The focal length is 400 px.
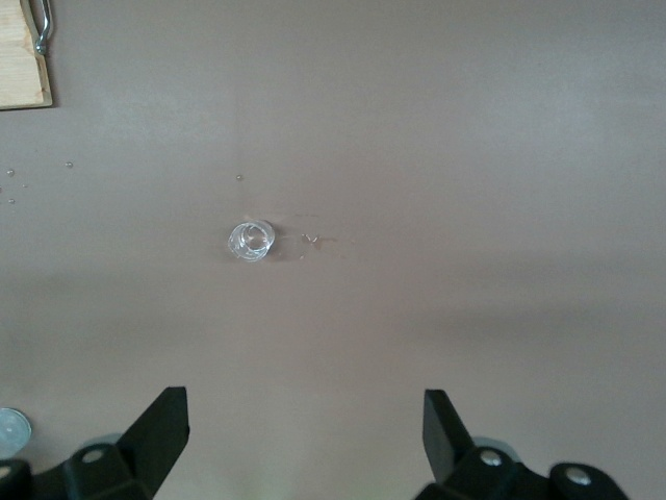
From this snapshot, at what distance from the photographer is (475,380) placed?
592mm

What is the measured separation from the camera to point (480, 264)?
557mm

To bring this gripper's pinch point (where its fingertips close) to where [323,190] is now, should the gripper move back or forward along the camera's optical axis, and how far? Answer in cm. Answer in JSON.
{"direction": "forward", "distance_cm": 37.6}

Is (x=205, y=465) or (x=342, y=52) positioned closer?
(x=342, y=52)

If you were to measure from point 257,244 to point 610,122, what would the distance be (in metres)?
0.490

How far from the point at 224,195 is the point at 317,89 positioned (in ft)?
0.610

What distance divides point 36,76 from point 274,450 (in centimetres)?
60.9

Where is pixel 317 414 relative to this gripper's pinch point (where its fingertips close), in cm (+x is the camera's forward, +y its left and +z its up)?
(44.4, 1.6, -18.5)

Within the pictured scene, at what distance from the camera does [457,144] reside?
0.524 m

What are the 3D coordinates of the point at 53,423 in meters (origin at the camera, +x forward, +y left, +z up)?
(0.619, 0.438, -0.266)

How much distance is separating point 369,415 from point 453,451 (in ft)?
1.725

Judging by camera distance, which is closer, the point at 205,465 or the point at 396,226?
the point at 396,226

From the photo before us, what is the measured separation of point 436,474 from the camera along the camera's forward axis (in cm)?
13.3

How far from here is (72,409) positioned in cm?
61.4

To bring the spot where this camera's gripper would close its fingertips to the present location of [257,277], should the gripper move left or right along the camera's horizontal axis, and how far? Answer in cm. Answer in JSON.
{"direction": "left", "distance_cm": 9.9}

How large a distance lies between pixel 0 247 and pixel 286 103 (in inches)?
17.80

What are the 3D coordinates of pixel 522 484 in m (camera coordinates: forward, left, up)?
(0.100, -0.047, -0.059)

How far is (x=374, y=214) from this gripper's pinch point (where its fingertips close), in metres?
0.402

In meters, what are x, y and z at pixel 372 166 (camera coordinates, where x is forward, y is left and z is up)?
(0.532, -0.048, 0.113)

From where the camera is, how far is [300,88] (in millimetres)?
514

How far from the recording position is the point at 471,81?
20.02 inches

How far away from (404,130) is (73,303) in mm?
527

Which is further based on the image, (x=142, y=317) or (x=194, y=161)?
(x=142, y=317)

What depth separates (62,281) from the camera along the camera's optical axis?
1.877 ft

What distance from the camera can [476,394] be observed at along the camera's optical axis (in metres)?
0.596
